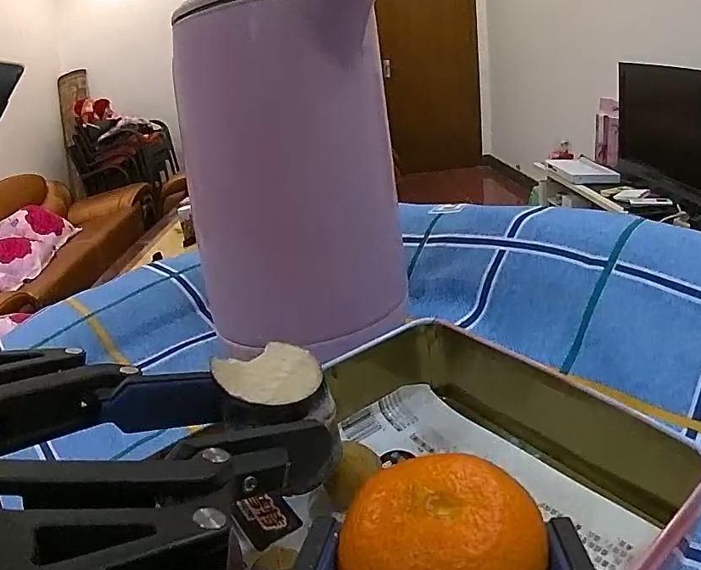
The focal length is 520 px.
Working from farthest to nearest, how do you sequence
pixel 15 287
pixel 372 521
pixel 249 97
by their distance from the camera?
pixel 15 287 > pixel 249 97 > pixel 372 521

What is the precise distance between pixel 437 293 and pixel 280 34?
208 mm

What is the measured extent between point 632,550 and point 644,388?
0.108 m

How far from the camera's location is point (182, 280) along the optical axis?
41.2cm

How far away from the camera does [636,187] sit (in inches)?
71.65

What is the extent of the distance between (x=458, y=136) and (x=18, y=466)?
14.593ft

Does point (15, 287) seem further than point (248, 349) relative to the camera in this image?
Yes

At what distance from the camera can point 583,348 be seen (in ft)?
0.878

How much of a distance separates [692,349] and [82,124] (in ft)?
14.178

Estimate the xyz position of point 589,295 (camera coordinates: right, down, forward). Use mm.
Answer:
(138, 3, 283)

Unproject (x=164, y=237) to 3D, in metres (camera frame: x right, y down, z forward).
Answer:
(-0.729, -0.211, 1.956)

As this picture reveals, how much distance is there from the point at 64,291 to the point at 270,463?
238.1 cm

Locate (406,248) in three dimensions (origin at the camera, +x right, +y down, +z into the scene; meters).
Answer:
(0.044, -0.029, 0.413)

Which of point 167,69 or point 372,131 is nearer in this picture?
point 372,131

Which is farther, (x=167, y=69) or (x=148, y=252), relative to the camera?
(x=167, y=69)

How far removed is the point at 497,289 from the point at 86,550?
29.3cm

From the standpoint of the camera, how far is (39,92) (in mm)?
3553

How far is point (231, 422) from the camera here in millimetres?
162

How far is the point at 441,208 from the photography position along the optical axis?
0.425m

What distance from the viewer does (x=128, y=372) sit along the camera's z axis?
164mm

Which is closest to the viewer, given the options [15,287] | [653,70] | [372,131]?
[372,131]

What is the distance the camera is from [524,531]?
0.089 m

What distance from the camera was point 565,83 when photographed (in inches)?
104.46
